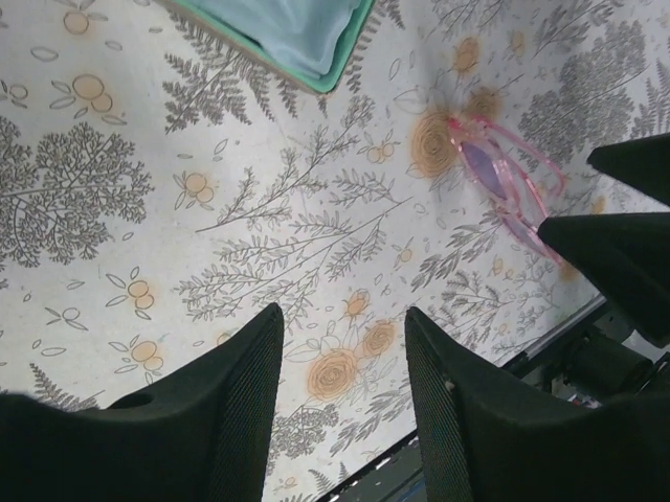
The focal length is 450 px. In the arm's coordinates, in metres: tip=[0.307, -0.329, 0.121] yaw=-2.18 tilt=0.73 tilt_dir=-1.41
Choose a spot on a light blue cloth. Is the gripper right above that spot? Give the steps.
Light blue cloth: pixel (295, 26)
Where the gripper would land: (231, 221)
Offset right in the image ≈ 0.031 m
Offset up in the image ≈ 0.094 m
Image right, in the arm's axes = (cos(yaw), sin(yaw)) = (cos(-2.18), sin(-2.18)) = (-0.572, -0.820)
Image up, in the arm's axes = (-sin(yaw), cos(yaw)) = (0.820, -0.572)
Move = offset right × image right + offset up × image up = 0.031 × (-0.572, -0.820) + 0.094 × (0.820, -0.572) = (0.059, -0.079) m
Target = tip + move = (0.307, -0.329) + (0.059, -0.079) = (0.366, -0.408) m
Length of the move = √(0.059² + (-0.079)²) = 0.099 m
Lined up (within 0.02 m)? 0.099 ≥ 0.02, so no
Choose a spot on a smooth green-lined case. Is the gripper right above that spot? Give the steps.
Smooth green-lined case: pixel (322, 84)
Where the gripper would land: (231, 221)
Offset right in the image ≈ 0.046 m
Offset up in the image ≈ 0.069 m
Image right, in the arm's axes = (cos(yaw), sin(yaw)) = (cos(-2.18), sin(-2.18)) = (-0.572, -0.820)
Image up, in the arm's axes = (-sin(yaw), cos(yaw)) = (0.820, -0.572)
Move = offset right × image right + offset up × image up = 0.046 × (-0.572, -0.820) + 0.069 × (0.820, -0.572) = (0.030, -0.077) m
Target = tip + move = (0.307, -0.329) + (0.030, -0.077) = (0.337, -0.406) m
Length of the move = √(0.030² + (-0.077)²) = 0.083 m
Lined up (within 0.02 m)? 0.083 ≥ 0.02, so no
